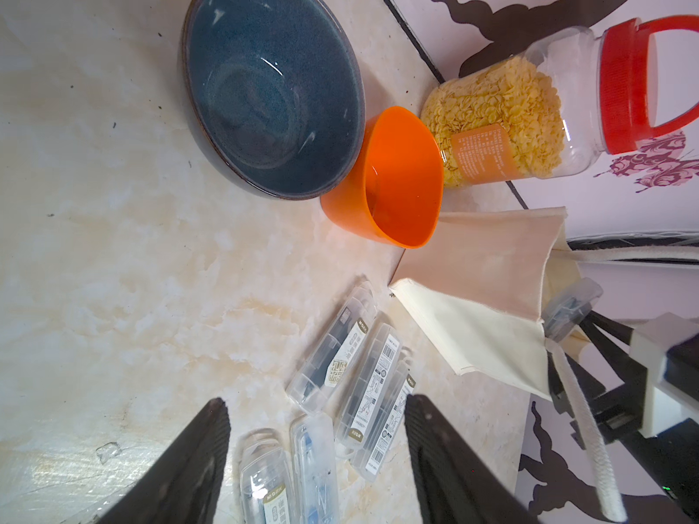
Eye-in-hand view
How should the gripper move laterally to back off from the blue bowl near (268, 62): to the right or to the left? right
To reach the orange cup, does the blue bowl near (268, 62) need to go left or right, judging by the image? right
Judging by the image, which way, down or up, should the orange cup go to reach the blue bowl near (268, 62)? up
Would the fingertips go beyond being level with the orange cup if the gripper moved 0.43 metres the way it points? yes
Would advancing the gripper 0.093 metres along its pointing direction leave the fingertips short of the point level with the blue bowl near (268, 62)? yes
